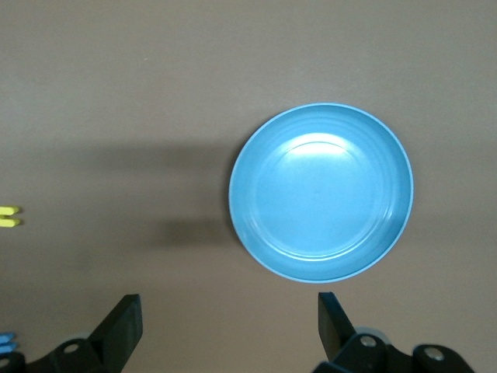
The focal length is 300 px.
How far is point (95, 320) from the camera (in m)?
0.372
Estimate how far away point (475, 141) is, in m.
0.337
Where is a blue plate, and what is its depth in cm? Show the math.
Position in the image: (321, 188)
Endpoints: (229, 193), (412, 193)
Apparent size = 412 − 229 = 183 px
Actual size ≈ 19.7 cm
Depth = focal length × actual size / apparent size = 300 × 19.7 / 183 = 32.3 cm
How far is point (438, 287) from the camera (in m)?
0.369
